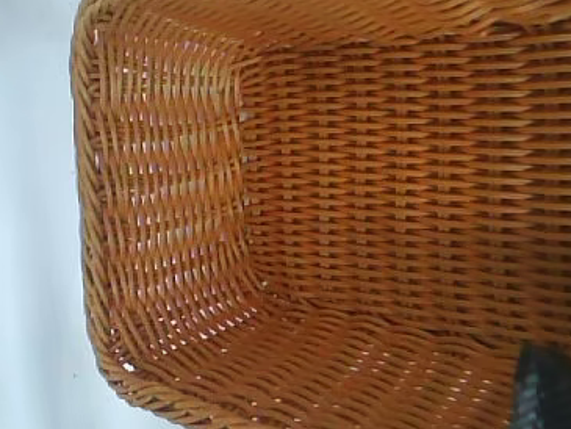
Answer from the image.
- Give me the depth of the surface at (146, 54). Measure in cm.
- Its depth is about 35.1 centimetres.
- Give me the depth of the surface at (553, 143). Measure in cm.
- Its depth is about 28.1 centimetres.
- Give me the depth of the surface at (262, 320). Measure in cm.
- Its depth is about 37.9 centimetres.
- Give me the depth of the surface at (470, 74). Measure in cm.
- Its depth is about 29.9 centimetres.
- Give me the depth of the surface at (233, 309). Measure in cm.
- Its depth is about 38.9 centimetres.
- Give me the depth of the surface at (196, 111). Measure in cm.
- Its depth is about 37.5 centimetres.
